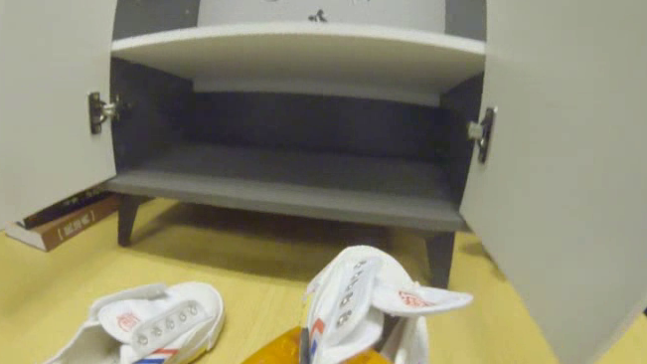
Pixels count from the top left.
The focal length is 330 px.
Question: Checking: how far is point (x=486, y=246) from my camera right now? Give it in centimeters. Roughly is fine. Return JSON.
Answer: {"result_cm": 25}

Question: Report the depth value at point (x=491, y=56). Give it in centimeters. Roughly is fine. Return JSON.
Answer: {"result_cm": 26}

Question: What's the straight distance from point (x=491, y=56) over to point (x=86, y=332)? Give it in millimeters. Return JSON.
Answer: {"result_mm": 448}

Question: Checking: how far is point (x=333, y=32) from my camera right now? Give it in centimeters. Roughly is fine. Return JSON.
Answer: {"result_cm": 29}

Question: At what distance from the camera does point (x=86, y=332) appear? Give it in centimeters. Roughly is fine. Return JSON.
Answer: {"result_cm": 16}

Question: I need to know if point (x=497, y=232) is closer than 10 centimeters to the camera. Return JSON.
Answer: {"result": false}

